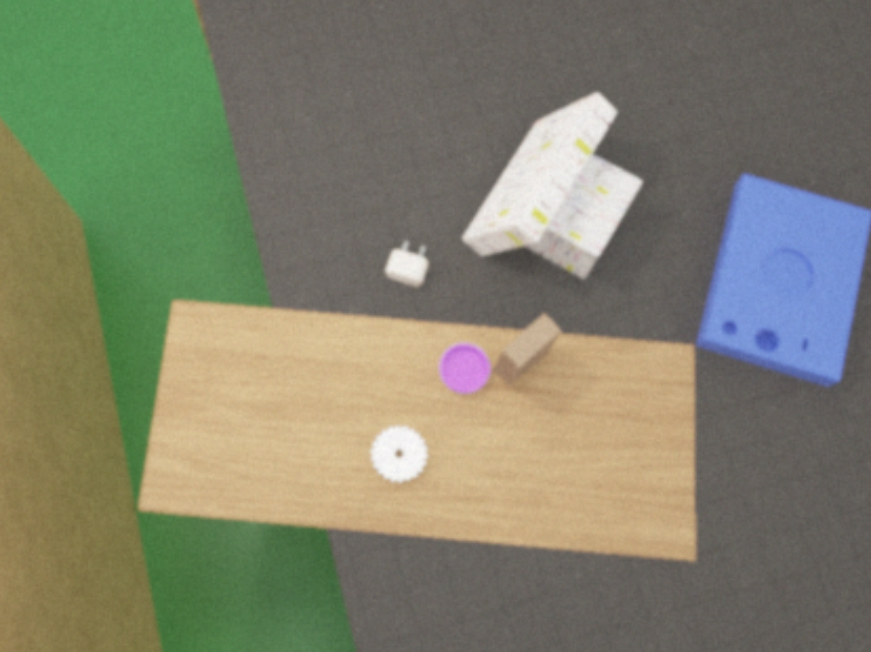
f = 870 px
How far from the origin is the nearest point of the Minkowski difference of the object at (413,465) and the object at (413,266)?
15.4 centimetres
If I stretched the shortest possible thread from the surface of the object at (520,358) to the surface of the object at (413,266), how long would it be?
11.8 centimetres
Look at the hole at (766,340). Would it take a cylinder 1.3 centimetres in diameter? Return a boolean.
True
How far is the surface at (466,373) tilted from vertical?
89 deg
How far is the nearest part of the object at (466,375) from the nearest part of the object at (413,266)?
7.7 centimetres
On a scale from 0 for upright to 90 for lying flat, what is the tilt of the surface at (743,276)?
90 deg
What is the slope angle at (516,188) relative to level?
63 deg
